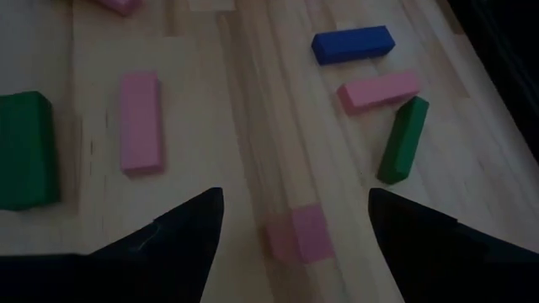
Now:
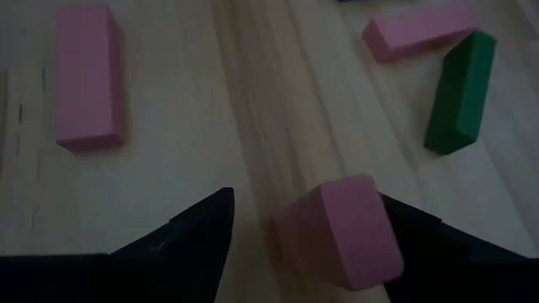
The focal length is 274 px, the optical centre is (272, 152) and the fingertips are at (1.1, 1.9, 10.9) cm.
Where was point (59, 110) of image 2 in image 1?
[122, 147]
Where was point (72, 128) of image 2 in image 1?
[130, 159]
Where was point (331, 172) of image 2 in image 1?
[309, 197]
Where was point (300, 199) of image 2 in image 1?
[286, 214]
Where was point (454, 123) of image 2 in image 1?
[393, 164]
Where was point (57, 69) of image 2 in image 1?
[120, 118]
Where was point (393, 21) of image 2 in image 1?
[359, 86]
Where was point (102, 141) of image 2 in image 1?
[149, 169]
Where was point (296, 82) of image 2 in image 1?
[286, 130]
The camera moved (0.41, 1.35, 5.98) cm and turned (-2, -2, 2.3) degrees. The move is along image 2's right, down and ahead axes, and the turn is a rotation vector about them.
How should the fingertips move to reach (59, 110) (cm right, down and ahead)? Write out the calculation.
Match in image 1: (122, 147)
Lens distortion: small
Corrected for the turn = (122, 147) rotated by (2, 2, -2.3) degrees = (134, 143)
Disparity in x = 134 - 59 = 75 px
Pixels from centre = 134 - 272 = -138 px
Depth = (focal length · move right - pixels from centre · move ahead) / disparity = (274 · 0.41 - (-138) · 5.98) / 75 = (112.34 - (-825.24)) / 75 = 937.58 / 75 = 12.5 cm
Right of the camera ≈ -9.9 cm
Down from the camera ≈ -1.9 cm
Offset = (right, down, depth) - fingertips = (-9.9, -1.9, 12.5) - (1.1, 1.9, 10.9) = (-11.0, -3.8, 1.6) cm
Is that point where the fingertips would close? no
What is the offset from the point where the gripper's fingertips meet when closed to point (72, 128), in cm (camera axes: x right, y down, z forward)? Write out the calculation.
Match in image 1: (130, 159)
Lens distortion: small
Corrected for the turn = (130, 159) rotated by (2, 2, -2.3) degrees = (142, 155)
Disparity in x = 142 - 72 = 70 px
Pixels from centre = 142 - 272 = -130 px
Depth = (focal length · move right - pixels from centre · move ahead) / disparity = (274 · 0.41 - (-130) · 5.98) / 70 = (112.34 - (-777.4)) / 70 = 889.74 / 70 = 12.7 cm
Right of the camera = (x - centre x) · depth / focal length = (72 - 272) · 12.7 / 274 = -9.3 cm
Down from the camera = (y - centre y) · depth / focal length = (128 - 152) · 12.7 / 274 = -1.1 cm
Offset = (right, down, depth) - fingertips = (-9.3, -1.1, 12.7) - (1.1, 1.9, 10.9) = (-10.4, -3.0, 1.8) cm
Is that point where the fingertips would close? no
